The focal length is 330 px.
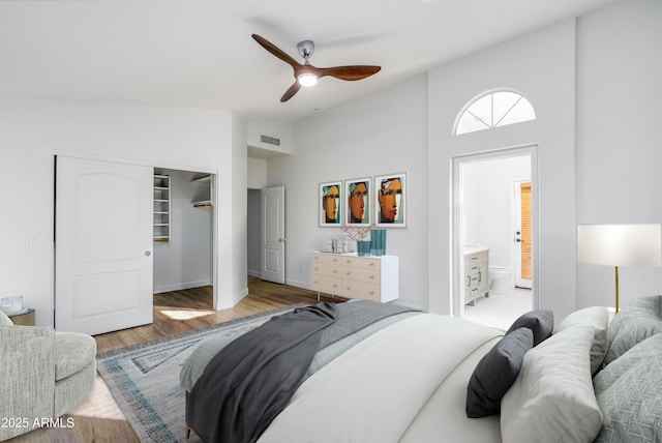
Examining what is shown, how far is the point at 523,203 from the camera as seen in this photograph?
4.12 m

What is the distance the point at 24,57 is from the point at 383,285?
4.07 meters

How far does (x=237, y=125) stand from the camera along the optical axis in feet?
16.4

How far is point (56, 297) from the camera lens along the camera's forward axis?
338 cm

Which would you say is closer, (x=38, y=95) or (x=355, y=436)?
(x=355, y=436)

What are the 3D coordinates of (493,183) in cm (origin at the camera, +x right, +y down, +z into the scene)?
(200, -46, 407)

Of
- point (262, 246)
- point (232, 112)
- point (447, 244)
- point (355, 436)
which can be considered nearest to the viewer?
point (355, 436)

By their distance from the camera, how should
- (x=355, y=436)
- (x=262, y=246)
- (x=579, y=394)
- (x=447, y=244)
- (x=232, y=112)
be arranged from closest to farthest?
(x=579, y=394) < (x=355, y=436) < (x=447, y=244) < (x=232, y=112) < (x=262, y=246)

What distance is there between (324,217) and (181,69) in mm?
3065

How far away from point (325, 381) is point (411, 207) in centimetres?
336

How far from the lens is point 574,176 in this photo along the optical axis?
3.11 meters

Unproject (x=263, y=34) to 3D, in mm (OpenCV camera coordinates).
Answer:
(-572, -1576, 2793)

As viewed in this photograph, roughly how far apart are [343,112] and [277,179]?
1976 mm

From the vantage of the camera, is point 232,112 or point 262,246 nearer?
point 232,112

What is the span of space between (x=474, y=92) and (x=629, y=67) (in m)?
1.30

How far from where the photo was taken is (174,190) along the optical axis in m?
5.75

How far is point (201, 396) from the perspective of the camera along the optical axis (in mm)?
1620

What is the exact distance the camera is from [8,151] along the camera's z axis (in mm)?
3131

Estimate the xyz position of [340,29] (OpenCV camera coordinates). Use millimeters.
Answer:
(85, -1655, 2854)

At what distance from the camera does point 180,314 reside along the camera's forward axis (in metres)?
4.37

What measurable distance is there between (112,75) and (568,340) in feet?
12.6

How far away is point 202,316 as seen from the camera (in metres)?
4.29

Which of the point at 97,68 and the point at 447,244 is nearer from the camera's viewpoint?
the point at 97,68
